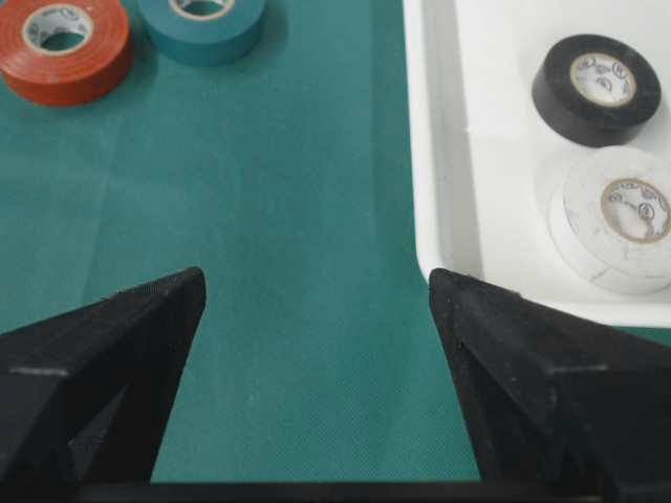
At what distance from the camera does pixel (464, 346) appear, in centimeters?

13.1 cm

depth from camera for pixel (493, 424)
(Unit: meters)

0.121 m

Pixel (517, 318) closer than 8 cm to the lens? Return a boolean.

False

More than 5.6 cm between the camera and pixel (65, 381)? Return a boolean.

True

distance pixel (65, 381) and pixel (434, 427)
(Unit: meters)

0.234 m

